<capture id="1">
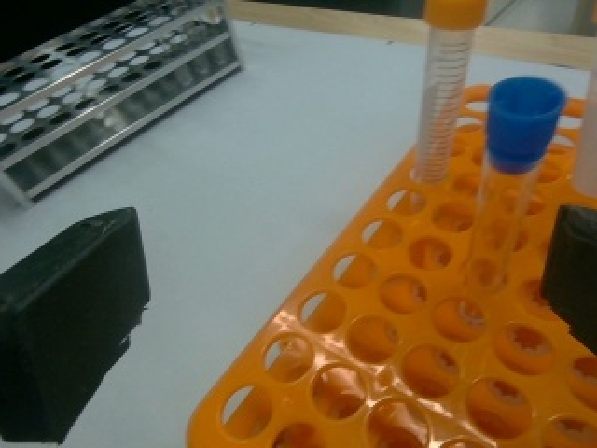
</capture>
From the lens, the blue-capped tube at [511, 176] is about 4 inches away.
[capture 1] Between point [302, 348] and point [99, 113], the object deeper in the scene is point [99, 113].
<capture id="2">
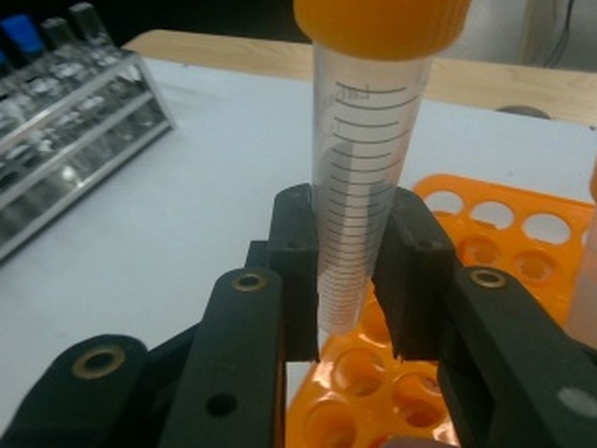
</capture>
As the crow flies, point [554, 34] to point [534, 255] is 61 inches.
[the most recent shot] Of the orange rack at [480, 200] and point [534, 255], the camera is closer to point [534, 255].
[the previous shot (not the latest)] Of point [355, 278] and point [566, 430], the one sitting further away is point [355, 278].
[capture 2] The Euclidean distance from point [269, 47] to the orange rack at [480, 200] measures 15 inches.
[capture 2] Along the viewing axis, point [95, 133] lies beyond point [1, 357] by 3 inches.
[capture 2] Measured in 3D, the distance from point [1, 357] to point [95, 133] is 7 inches.
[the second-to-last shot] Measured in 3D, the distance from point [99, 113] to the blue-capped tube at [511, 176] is 13 inches.
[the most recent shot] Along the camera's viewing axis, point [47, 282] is 11 inches out.
